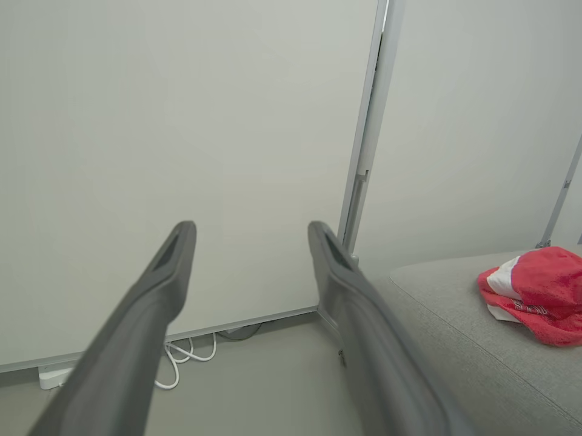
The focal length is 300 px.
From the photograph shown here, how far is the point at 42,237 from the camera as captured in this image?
0.53 m

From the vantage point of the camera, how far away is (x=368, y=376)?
62 millimetres

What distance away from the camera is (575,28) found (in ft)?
3.31

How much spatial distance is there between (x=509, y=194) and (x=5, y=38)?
1.51m

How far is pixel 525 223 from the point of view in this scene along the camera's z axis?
1303 millimetres

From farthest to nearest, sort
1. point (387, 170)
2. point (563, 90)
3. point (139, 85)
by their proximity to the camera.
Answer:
point (563, 90)
point (387, 170)
point (139, 85)

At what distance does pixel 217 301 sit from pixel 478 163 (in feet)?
3.10

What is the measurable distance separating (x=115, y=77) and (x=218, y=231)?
1.251ft

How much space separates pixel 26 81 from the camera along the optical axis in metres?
0.44

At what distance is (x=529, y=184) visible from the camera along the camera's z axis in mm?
1212

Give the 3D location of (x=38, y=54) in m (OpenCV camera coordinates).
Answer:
(-0.421, -0.275, 0.435)

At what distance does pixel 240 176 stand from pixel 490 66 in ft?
2.69

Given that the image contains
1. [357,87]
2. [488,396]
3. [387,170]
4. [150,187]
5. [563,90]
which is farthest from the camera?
[563,90]

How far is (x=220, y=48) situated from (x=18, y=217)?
1.665 feet

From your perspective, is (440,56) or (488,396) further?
(440,56)

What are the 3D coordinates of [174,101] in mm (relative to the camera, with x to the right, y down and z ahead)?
(-229, -232, 559)

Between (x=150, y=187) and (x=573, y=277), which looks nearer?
(x=573, y=277)

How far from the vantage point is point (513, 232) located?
1.29 meters

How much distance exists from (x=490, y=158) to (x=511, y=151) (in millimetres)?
111

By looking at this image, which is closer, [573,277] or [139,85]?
[573,277]

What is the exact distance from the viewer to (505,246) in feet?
4.27

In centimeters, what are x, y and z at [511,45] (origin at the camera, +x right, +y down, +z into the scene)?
(66.1, -51.8, 90.7)

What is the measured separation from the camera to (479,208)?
1126mm
